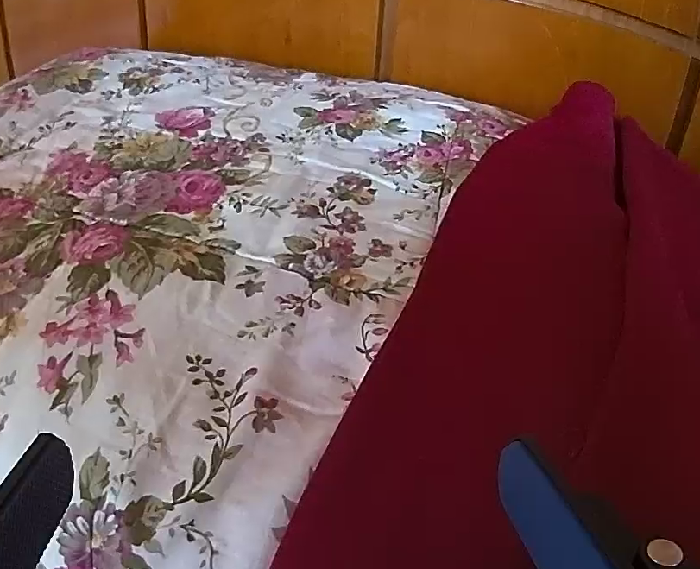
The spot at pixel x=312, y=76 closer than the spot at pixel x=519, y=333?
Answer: nope
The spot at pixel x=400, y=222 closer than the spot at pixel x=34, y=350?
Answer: nope
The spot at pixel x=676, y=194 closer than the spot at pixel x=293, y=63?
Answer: yep
